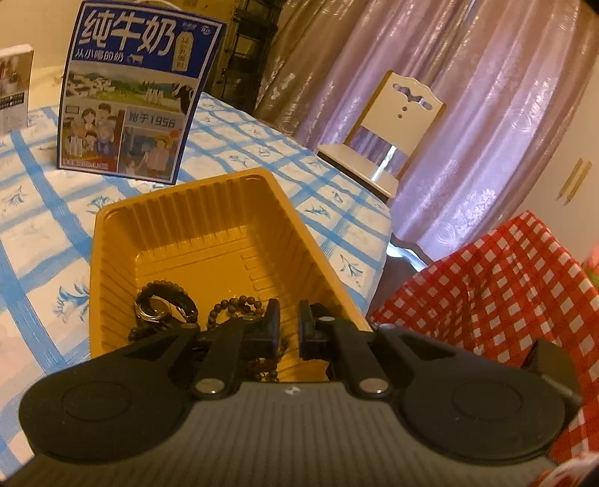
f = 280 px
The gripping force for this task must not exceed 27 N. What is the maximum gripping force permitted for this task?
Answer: The maximum permitted gripping force is 27 N.
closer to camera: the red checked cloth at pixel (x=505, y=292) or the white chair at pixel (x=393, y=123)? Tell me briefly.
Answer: Should be the red checked cloth.
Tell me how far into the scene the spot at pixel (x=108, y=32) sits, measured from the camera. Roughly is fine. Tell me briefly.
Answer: 24 centimetres from the camera.
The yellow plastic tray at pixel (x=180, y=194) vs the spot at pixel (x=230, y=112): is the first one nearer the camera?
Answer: Yep.
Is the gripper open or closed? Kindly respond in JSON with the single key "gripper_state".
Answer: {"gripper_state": "open"}
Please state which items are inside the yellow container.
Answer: Dark beaded bracelets and a dark, looped, watch-like item are inside the yellow container.
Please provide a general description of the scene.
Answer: The scene shows an indoor room with a table covered by a blue and white patterned cloth, on which a yellow container holding dark accessories and a blue carton with Chinese text are placed. A pale chair stands in front of shiny lilac curtains in the background, and a red and white checked cloth is visible on the right. Black gripper hardware occupies the lower part of the view.
